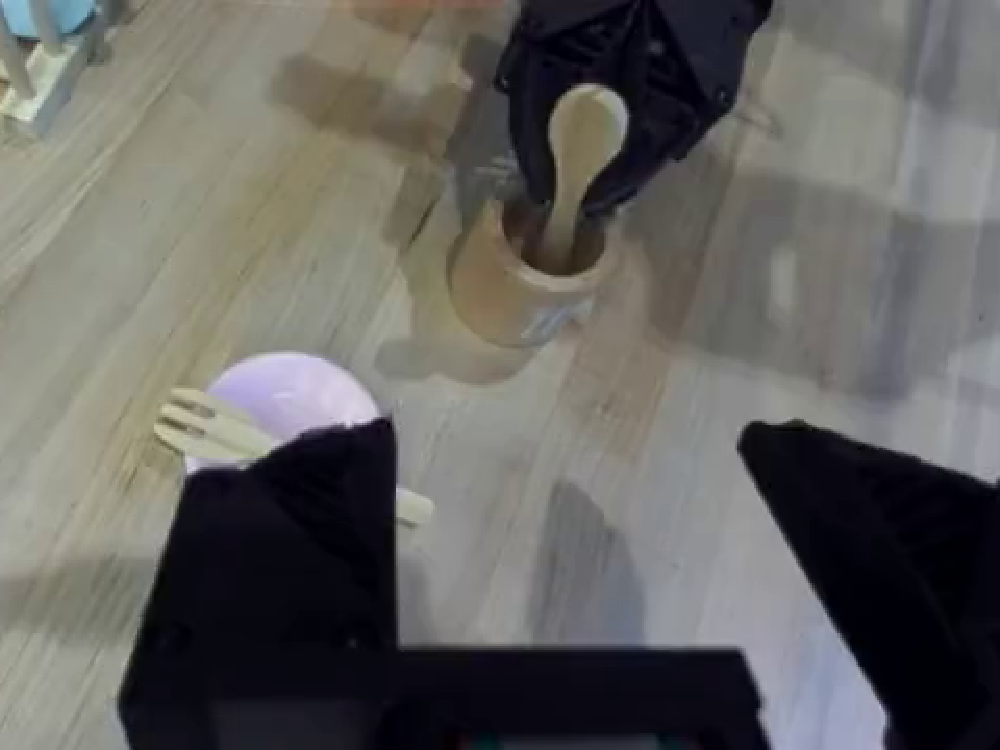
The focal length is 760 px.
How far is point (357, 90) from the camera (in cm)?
38.0
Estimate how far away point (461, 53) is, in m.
0.401
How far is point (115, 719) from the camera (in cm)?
26.9
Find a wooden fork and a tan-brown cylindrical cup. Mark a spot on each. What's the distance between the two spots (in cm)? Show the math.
Wooden fork: at (207, 428), depth ≈ 29.1 cm
Tan-brown cylindrical cup: at (517, 303), depth ≈ 31.3 cm
Difference in the image plane ≈ 13.2 cm
Depth difference = 31.3 - 29.1 = 2.2 cm
Distance = sqrt(difference in the image plane^2 + depth difference^2) = sqrt(13.2^2 + 2.2^2) = 13.4 cm
